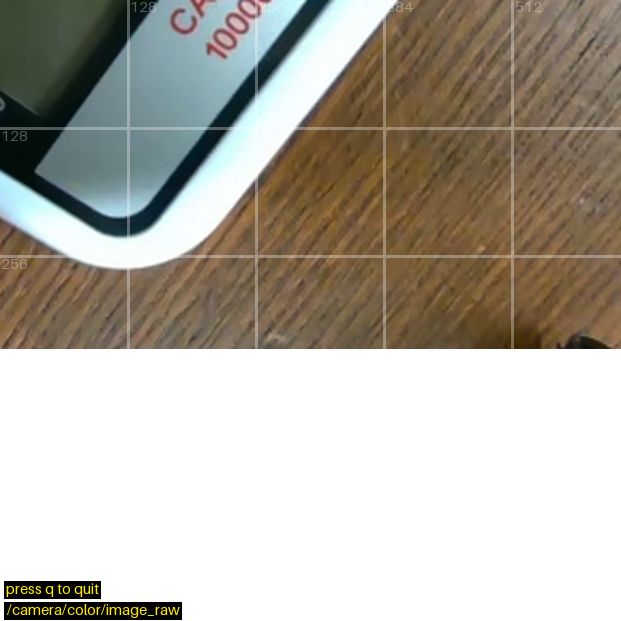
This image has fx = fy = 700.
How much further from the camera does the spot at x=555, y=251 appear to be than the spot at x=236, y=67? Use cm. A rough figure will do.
3 cm
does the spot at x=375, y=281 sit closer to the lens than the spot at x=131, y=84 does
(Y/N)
N
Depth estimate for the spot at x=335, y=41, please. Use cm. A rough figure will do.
7 cm
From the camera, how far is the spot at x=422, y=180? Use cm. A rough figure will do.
10 cm
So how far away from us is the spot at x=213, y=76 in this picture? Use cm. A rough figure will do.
7 cm
